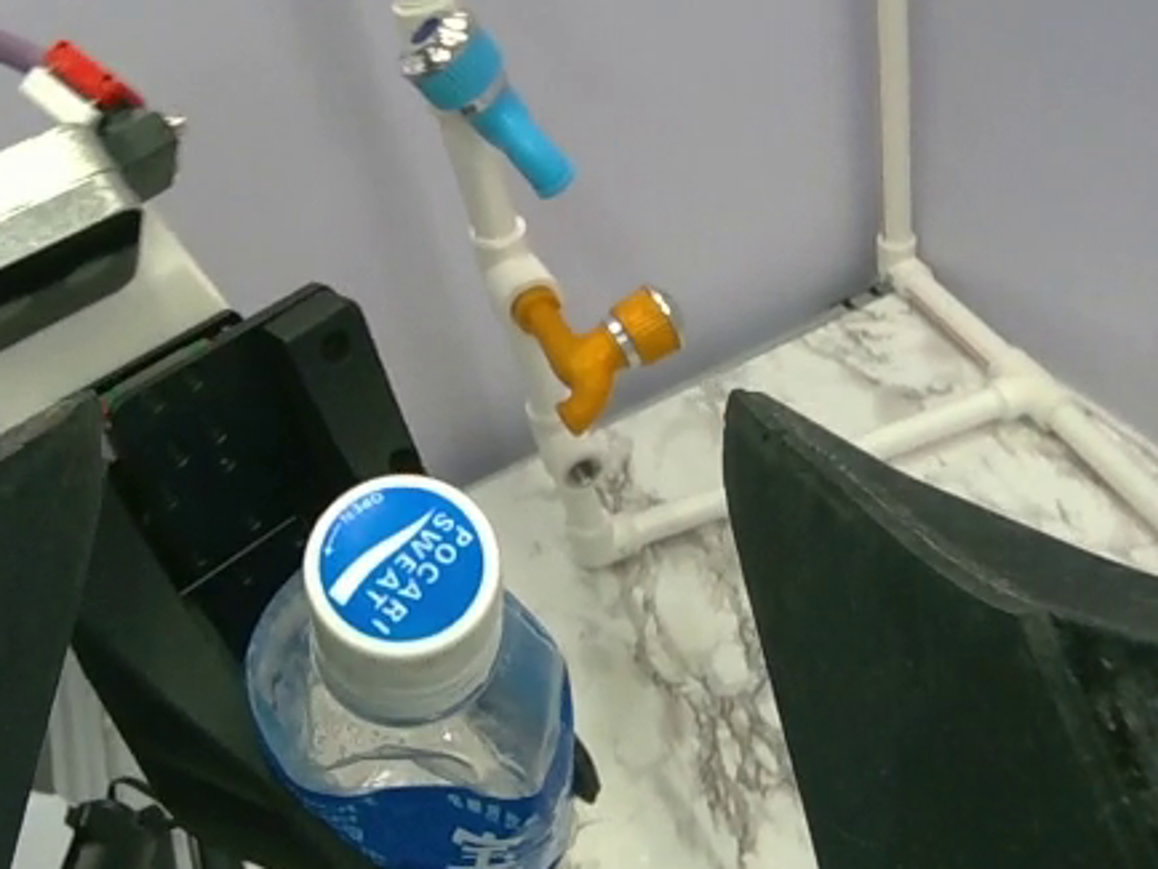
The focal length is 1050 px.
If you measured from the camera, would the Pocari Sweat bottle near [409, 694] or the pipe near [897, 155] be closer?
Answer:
The Pocari Sweat bottle.
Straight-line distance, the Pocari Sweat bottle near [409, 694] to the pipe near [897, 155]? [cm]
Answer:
~85 centimeters.
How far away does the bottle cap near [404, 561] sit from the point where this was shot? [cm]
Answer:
~15 centimeters.
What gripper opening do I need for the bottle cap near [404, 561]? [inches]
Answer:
~1 inch.
